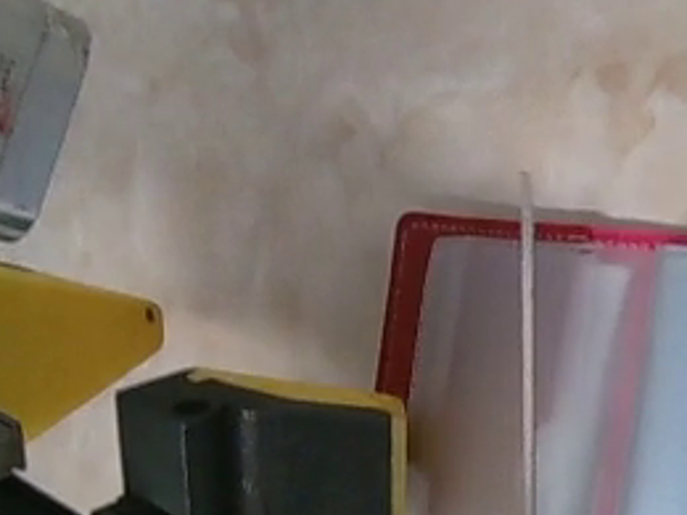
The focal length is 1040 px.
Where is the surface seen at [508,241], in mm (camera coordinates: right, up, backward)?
(38, 4, -238)

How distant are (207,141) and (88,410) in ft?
0.404

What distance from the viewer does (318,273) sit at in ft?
0.976

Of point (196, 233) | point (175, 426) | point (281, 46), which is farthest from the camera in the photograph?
point (196, 233)

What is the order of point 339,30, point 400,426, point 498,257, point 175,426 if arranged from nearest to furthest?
point 175,426 < point 400,426 < point 498,257 < point 339,30

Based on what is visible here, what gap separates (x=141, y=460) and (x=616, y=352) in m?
0.095

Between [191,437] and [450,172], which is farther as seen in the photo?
[450,172]

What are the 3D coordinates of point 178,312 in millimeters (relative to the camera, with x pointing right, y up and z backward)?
(-54, -19, -363)

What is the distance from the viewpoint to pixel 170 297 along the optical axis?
0.369m

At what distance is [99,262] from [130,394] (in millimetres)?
242

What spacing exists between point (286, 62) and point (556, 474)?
15.8 centimetres

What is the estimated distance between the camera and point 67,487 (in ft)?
1.392

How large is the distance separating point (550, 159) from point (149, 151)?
19.9 cm

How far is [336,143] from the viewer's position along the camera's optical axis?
29.6cm

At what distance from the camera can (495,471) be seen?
23.3 centimetres

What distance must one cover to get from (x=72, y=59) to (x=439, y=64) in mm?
96

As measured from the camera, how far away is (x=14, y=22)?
0.193 m

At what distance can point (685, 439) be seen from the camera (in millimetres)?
189

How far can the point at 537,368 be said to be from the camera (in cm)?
23.6

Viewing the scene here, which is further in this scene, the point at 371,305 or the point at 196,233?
the point at 196,233

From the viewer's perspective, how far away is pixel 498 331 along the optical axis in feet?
0.781

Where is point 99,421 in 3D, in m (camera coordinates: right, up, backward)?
(-0.090, -0.062, -0.407)

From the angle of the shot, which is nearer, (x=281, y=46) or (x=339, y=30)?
(x=339, y=30)
